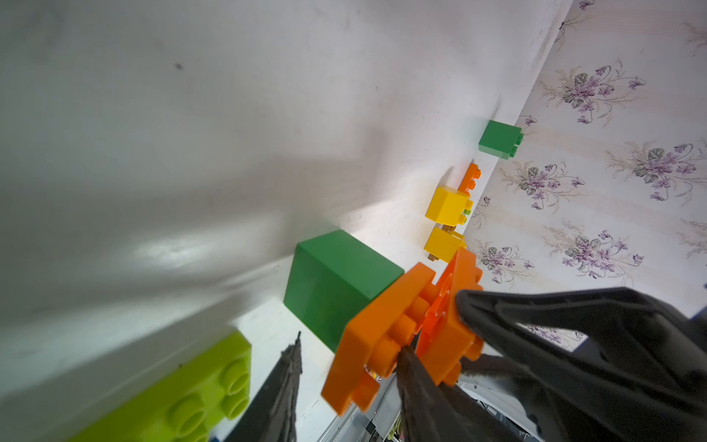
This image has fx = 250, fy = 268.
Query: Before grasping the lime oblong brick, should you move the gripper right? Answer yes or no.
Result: No.
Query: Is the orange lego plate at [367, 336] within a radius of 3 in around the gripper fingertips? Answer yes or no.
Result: Yes.
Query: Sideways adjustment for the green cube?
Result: 0.2 in left.
